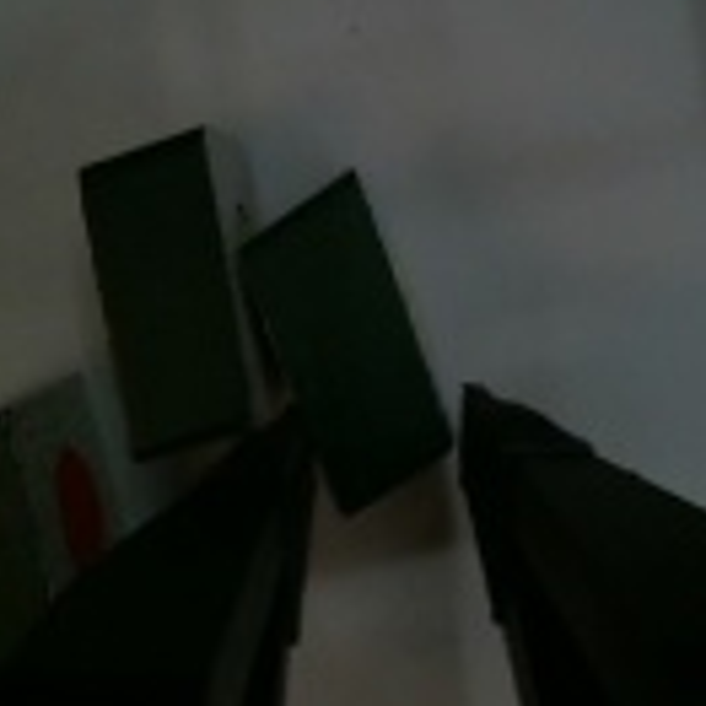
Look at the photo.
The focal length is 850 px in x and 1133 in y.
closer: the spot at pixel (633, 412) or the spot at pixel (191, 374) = spot at pixel (191, 374)
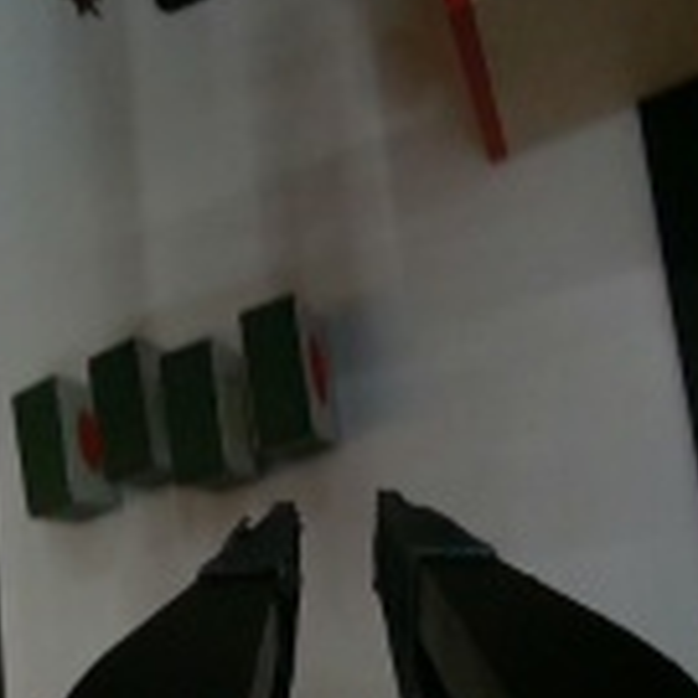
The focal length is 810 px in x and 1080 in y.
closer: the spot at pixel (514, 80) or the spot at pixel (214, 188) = spot at pixel (514, 80)
